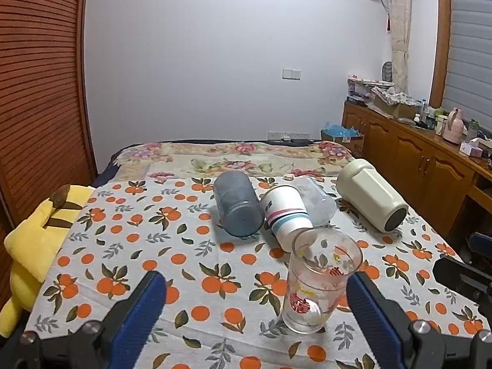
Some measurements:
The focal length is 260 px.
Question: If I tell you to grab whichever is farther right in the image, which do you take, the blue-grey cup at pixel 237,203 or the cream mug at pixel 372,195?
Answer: The cream mug.

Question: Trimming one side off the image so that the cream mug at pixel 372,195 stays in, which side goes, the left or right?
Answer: Left.

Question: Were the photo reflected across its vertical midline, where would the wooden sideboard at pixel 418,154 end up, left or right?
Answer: Left.

